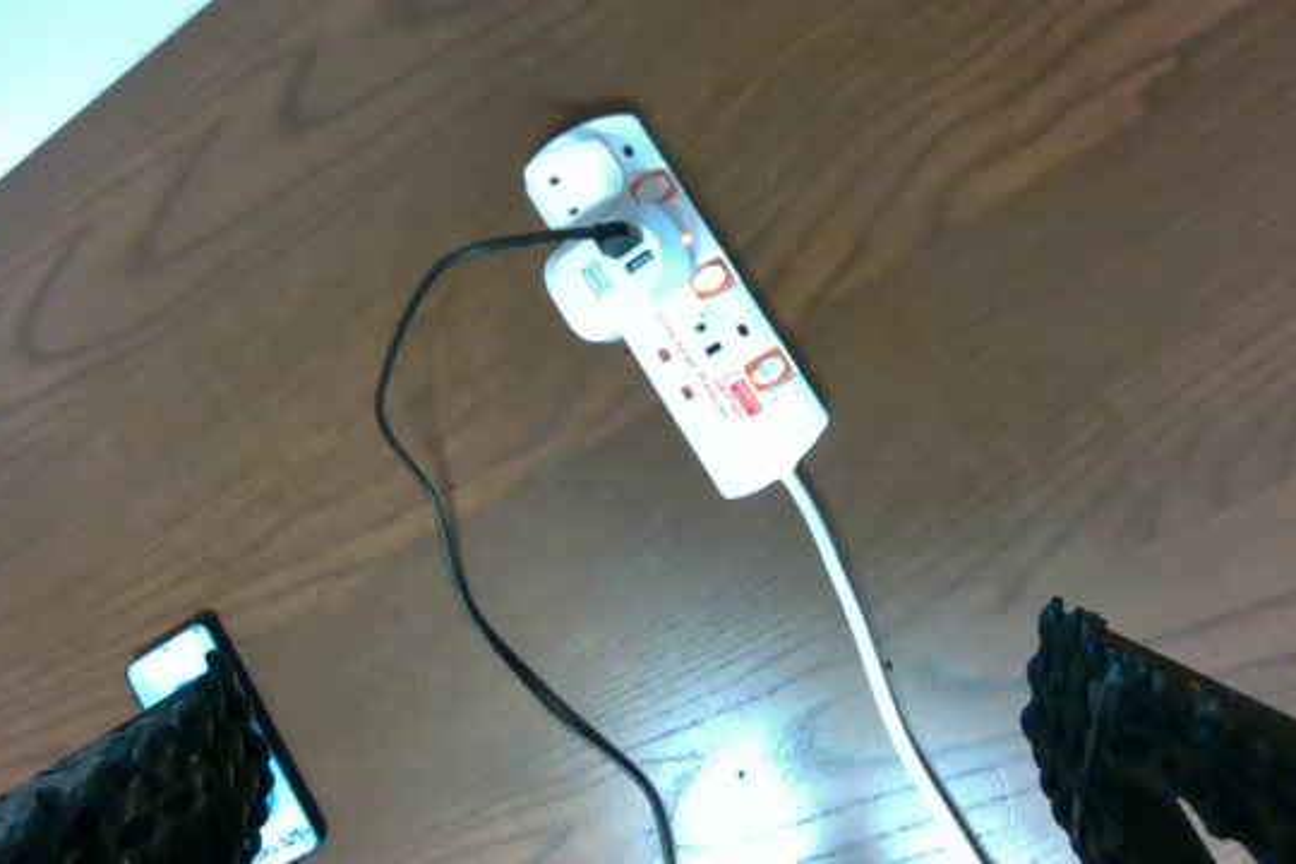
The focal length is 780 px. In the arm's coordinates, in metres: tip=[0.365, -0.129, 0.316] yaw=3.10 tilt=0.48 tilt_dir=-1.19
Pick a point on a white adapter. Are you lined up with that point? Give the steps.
White adapter: pixel (649, 289)
Where the gripper would land: (748, 499)
Error right in the image: about -0.043 m
Error up in the image: about 0.100 m
Image right, in the arm's axes = (cos(yaw), sin(yaw)) = (cos(3.10), sin(3.10)) = (-0.999, 0.042)
Image up, in the arm's axes = (-sin(yaw), cos(yaw)) = (-0.042, -0.999)
Move = error right * image right + error up * image up = -0.043 * (-0.999, 0.042) + 0.100 * (-0.042, -0.999) = (0.039, -0.102) m
New position = tip + move = (0.365, -0.129) + (0.039, -0.102) = (0.404, -0.231) m
Distance to move = sqrt(0.039^2 + (-0.102)^2) = 0.109 m
Lined up (within 0.02 m)? 0.109 >= 0.02, so no
